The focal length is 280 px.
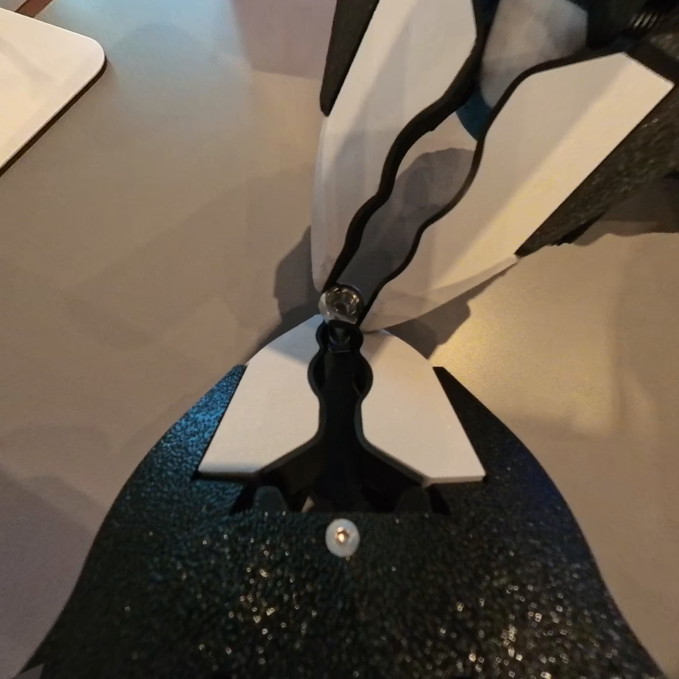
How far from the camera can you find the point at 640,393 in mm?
142

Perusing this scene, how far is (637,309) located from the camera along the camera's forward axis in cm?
15.6

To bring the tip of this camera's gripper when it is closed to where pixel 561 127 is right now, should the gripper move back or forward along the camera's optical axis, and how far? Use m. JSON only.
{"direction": "back", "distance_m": 0.078}

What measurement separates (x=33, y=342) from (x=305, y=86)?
237mm

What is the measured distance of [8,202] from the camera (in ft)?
0.582

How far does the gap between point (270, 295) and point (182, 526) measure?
12.1cm

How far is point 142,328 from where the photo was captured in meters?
0.154

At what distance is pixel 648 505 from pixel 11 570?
0.279 m

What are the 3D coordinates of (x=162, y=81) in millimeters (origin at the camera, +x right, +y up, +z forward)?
(-129, 189, 209)

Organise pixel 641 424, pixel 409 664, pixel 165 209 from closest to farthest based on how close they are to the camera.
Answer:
pixel 409 664 < pixel 641 424 < pixel 165 209

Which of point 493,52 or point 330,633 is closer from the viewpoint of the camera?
point 330,633

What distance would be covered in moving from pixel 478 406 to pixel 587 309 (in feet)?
0.417

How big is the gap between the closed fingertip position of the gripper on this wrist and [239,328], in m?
0.055

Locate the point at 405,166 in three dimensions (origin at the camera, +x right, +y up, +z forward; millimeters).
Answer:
(43, 113, 185)

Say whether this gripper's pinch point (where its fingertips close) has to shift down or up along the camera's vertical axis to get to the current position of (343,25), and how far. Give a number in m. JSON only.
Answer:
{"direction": "up", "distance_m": 0.073}

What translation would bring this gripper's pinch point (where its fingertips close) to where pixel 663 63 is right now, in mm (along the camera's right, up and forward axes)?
(66, 47, -86)

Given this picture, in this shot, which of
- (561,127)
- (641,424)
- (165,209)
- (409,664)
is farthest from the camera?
(165,209)

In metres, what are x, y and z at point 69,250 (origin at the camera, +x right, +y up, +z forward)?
(-0.159, 0.052, 0.168)

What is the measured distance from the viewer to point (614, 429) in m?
0.138

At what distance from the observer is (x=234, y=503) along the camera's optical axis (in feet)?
0.191

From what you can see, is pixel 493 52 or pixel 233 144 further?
pixel 233 144

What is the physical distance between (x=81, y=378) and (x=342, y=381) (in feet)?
0.438

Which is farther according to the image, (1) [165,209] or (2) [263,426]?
(1) [165,209]

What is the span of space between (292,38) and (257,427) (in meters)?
0.298

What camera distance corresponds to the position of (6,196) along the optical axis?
0.179m

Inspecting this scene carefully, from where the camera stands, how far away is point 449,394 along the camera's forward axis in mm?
85

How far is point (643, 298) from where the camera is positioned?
0.157 meters
